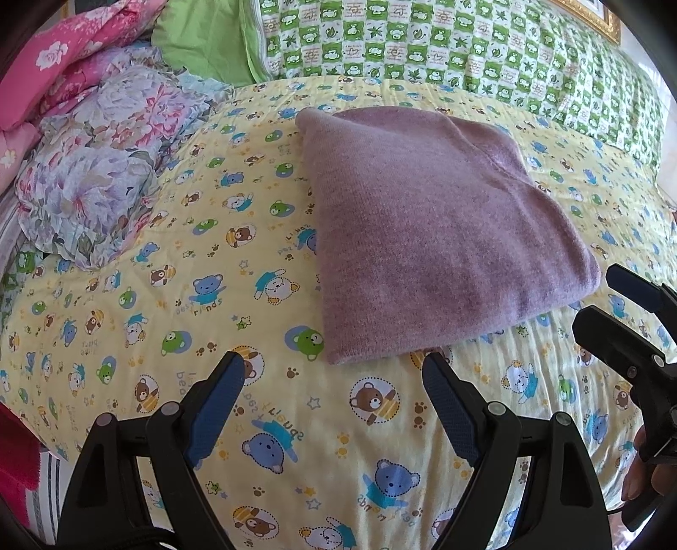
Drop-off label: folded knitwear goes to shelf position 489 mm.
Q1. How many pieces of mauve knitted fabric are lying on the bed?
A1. There is one piece of mauve knitted fabric on the bed.

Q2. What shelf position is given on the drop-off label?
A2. 489 mm

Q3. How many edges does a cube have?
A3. Twelve edges

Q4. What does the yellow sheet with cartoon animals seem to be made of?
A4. It seems to be made of thin woven cloth, such as cotton.

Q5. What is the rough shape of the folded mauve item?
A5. Roughly a four-sided shape

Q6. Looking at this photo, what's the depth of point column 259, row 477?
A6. 12.4 centimeters

